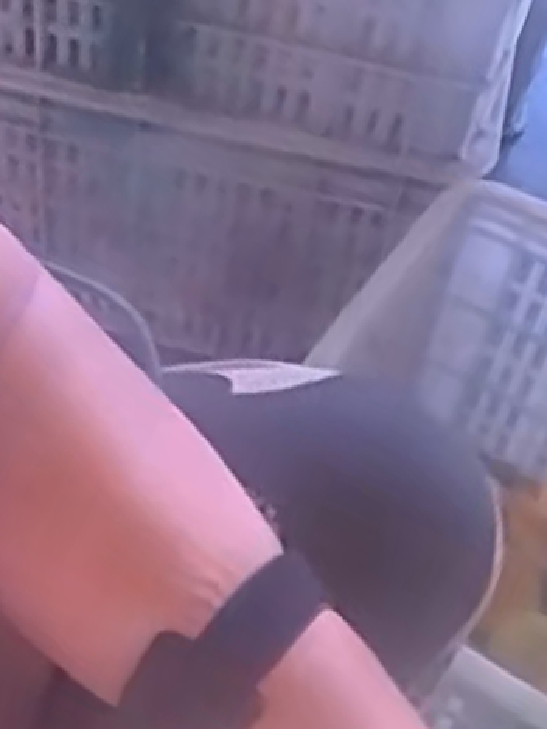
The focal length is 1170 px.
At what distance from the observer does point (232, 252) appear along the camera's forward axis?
918 millimetres

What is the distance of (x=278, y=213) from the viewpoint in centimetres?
88.3

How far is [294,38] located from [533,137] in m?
0.561

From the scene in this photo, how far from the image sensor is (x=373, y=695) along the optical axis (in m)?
0.345

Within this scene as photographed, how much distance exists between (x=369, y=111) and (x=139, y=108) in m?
0.166

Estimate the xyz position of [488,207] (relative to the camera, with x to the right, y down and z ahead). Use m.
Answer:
(0.151, -0.111, 0.823)

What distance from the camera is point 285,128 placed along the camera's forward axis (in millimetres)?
819

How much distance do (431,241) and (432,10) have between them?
0.190 meters

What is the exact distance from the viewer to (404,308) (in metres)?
0.914

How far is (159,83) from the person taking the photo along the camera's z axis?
0.814m

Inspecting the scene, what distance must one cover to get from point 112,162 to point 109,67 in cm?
8.0

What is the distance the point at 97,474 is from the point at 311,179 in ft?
1.763

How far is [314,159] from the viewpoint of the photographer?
0.835 meters

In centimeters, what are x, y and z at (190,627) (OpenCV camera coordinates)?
(-2.4, 7.4, 33.7)

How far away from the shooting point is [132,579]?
34.0 centimetres

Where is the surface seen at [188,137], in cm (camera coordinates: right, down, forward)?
(-6.2, -16.7, 84.4)

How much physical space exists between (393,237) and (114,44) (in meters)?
0.251

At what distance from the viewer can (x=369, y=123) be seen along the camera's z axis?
0.812 meters
